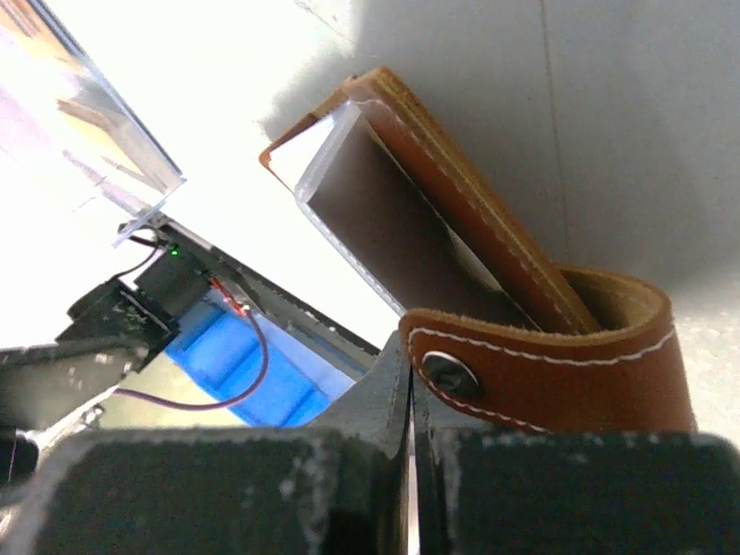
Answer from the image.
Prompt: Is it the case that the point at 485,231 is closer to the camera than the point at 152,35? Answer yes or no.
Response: Yes

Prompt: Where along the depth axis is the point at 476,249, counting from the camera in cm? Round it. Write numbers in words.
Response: Ten centimetres

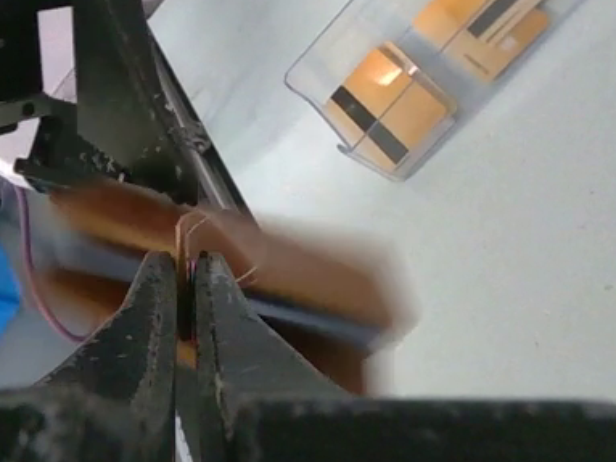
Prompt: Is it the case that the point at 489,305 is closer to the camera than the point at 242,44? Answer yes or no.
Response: Yes

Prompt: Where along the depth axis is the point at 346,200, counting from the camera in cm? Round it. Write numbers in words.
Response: Fifty-one centimetres

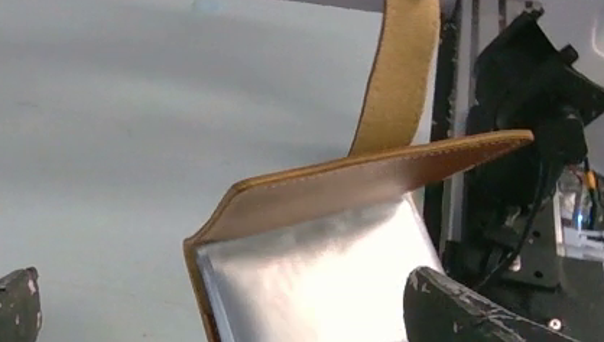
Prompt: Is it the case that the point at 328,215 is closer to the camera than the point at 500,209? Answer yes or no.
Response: Yes

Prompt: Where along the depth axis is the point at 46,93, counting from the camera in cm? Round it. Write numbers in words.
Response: Sixty-one centimetres

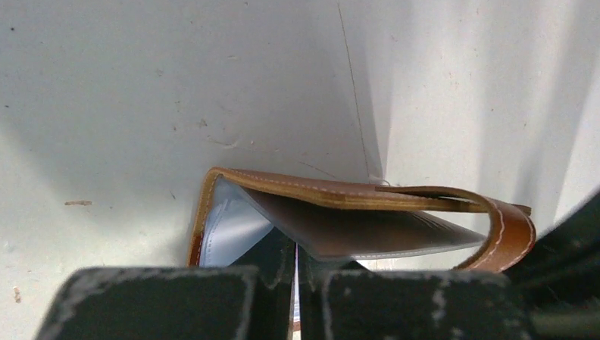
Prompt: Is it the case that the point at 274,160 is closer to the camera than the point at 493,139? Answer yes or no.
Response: Yes

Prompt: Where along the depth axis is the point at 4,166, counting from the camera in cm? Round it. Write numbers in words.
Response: Ten centimetres

